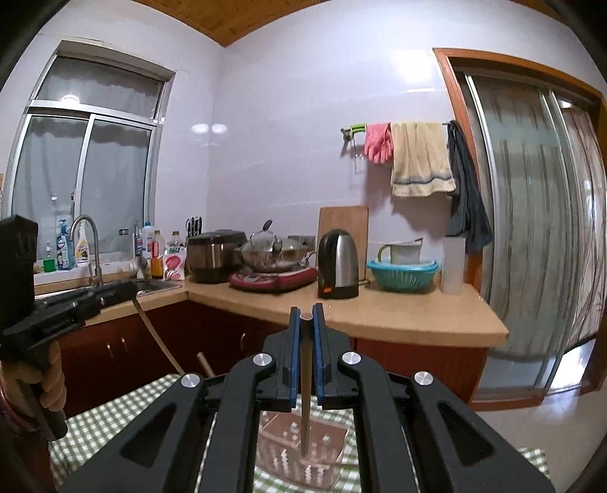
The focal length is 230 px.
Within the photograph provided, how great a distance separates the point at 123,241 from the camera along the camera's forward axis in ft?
3.90

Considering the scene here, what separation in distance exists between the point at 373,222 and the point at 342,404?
109.6 cm

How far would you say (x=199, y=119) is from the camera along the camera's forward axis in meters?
1.47

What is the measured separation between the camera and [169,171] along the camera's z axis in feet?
4.36

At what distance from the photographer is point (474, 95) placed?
794 mm

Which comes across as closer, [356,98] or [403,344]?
[403,344]

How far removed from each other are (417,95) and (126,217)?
1.92 meters

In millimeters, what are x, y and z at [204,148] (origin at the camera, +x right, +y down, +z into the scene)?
(-791, -844, 1567)

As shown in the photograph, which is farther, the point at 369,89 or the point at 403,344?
the point at 369,89

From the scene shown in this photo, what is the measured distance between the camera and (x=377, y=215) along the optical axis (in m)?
1.08

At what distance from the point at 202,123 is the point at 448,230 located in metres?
1.83

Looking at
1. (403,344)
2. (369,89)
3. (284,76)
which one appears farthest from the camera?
(284,76)

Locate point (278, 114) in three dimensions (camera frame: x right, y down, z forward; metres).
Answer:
(-0.169, -0.898, 1.280)

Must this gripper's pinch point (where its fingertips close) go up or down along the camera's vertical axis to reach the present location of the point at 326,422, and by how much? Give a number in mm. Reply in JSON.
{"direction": "down", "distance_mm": 211}

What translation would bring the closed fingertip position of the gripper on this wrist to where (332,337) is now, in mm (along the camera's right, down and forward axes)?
(10, -3, -37)

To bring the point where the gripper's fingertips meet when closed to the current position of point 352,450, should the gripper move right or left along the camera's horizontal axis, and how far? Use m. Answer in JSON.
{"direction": "right", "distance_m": 0.093}

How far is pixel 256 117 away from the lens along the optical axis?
53.61 inches

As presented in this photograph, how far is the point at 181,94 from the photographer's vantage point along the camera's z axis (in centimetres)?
127.1

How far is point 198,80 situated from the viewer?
4.496ft

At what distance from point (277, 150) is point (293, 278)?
2.733ft

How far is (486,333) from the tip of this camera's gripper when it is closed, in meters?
0.53

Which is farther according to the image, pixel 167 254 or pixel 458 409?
pixel 167 254

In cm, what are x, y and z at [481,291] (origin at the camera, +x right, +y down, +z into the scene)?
(91.0, 18.4, 93.7)

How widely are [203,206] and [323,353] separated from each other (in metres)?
1.77

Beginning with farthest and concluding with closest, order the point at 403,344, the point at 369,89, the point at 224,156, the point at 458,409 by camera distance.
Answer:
the point at 224,156 → the point at 369,89 → the point at 403,344 → the point at 458,409

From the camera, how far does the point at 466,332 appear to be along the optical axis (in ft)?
1.42

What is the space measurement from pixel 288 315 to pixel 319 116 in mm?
1097
